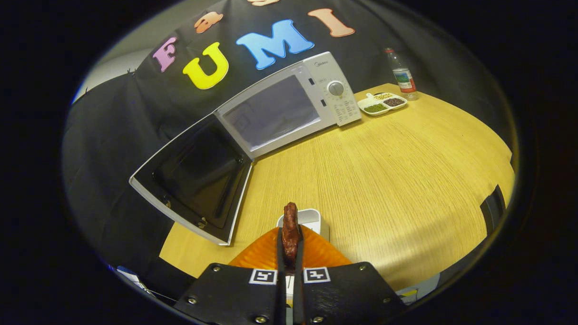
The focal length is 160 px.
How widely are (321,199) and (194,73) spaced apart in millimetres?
1024

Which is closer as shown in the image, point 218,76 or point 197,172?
point 197,172

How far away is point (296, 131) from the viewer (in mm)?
458

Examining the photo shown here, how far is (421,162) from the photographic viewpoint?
0.195 m

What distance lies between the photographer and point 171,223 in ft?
2.329

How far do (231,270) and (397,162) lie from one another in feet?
0.946

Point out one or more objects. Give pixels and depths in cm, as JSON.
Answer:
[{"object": "orange ribbed plate", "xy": [261, 253], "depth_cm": 8.9}, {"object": "small white container", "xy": [311, 218], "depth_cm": 22.2}, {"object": "pale wooden round table", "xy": [385, 180], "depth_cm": 21.7}]

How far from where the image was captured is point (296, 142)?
0.483 meters

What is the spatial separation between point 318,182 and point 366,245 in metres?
0.169

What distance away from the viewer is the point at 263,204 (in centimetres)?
32.5

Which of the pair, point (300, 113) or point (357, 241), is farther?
point (300, 113)

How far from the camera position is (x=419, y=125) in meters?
0.255

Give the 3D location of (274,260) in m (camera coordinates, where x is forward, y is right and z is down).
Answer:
(0.081, -0.010, 0.072)

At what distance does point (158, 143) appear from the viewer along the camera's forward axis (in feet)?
2.586

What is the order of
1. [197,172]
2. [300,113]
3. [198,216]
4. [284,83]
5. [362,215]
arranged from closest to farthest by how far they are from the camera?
[362,215]
[198,216]
[197,172]
[284,83]
[300,113]

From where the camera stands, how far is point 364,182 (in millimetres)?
239

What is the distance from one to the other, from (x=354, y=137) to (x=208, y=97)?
84.9cm

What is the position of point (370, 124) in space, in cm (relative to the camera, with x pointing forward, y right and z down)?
(36.2, 21.4, -11.6)
